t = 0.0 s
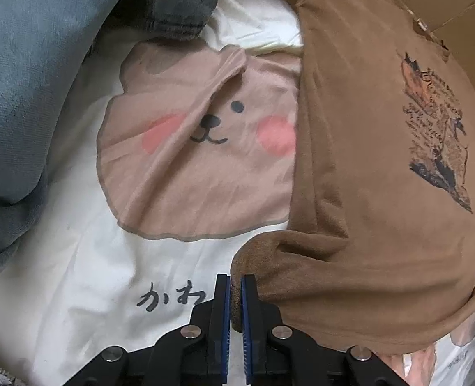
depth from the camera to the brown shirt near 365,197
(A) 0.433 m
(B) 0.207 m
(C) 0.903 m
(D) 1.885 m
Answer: (B) 0.207 m
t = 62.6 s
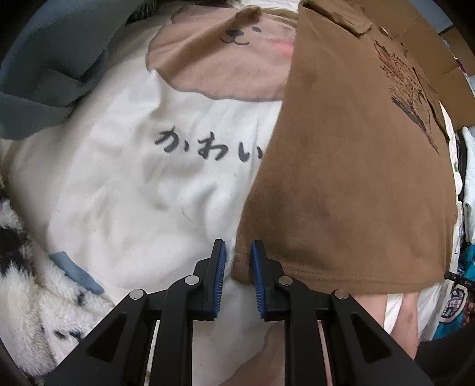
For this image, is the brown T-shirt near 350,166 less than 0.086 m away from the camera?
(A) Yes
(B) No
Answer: (B) No
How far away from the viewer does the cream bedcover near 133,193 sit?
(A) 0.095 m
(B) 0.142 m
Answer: (A) 0.095 m
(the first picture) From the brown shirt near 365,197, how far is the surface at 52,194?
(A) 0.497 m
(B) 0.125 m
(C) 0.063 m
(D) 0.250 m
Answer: (D) 0.250 m
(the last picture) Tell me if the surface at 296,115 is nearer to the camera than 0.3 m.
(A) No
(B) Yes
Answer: (B) Yes
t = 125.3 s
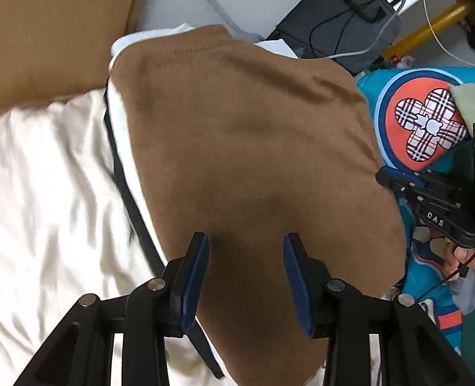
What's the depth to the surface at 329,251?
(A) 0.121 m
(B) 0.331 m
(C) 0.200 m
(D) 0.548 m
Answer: (C) 0.200 m
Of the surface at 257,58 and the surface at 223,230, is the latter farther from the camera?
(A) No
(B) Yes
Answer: (A) No
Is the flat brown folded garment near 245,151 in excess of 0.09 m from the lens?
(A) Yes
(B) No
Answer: (A) Yes
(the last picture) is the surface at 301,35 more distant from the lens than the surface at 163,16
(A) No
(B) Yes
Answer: (B) Yes
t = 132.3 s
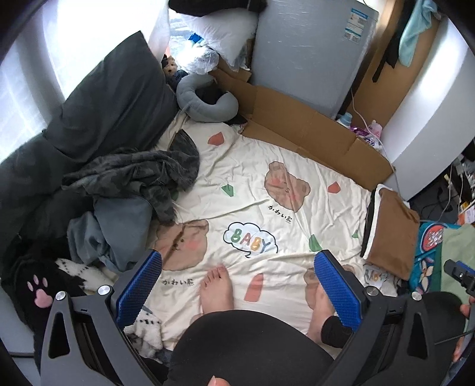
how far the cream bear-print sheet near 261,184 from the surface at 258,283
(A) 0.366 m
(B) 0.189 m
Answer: (A) 0.366 m
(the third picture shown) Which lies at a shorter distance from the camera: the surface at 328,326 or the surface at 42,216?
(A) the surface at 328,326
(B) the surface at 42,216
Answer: (A) the surface at 328,326
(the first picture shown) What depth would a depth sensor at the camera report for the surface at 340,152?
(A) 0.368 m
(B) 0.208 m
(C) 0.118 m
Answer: (B) 0.208 m
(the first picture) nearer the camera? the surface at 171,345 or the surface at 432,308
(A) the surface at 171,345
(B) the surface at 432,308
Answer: (A) the surface at 171,345
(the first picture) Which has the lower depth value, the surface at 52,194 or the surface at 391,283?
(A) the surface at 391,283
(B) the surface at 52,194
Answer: (B) the surface at 52,194
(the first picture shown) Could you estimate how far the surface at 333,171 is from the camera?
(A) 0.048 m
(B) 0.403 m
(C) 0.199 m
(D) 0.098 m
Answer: (C) 0.199 m
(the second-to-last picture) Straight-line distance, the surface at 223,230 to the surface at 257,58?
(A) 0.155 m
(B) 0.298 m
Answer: (A) 0.155 m
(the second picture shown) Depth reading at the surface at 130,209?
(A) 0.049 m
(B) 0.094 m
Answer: (B) 0.094 m
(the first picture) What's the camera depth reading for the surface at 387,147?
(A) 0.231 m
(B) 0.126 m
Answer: (A) 0.231 m
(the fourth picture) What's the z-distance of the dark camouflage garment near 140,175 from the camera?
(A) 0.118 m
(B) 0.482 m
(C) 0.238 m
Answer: (B) 0.482 m
